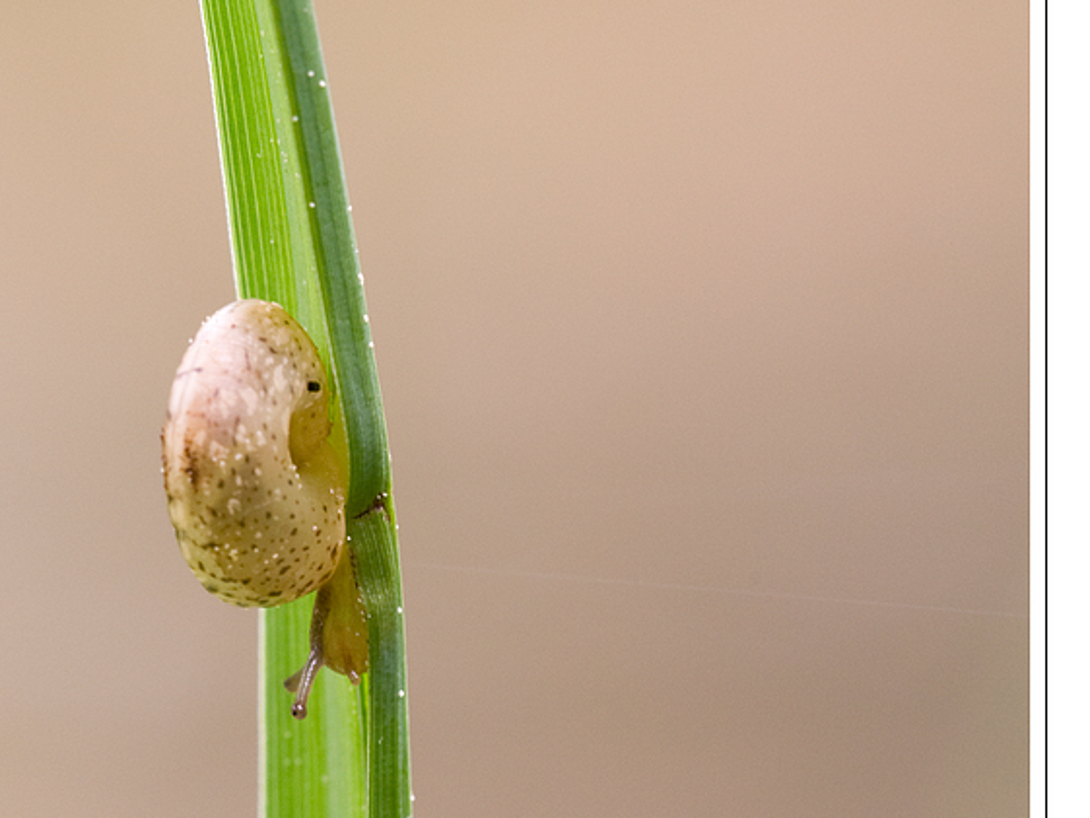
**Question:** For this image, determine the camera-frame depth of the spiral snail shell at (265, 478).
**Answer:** Roughly 37 mm

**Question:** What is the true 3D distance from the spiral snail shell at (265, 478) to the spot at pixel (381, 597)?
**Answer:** Roughly 4 mm

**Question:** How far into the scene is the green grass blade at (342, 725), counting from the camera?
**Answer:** Roughly 41 mm

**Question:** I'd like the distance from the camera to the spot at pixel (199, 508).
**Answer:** Roughly 38 mm

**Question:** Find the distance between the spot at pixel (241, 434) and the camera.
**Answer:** Roughly 37 mm

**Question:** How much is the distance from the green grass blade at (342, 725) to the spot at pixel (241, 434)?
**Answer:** Roughly 9 mm

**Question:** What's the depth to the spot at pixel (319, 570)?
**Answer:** Roughly 39 mm

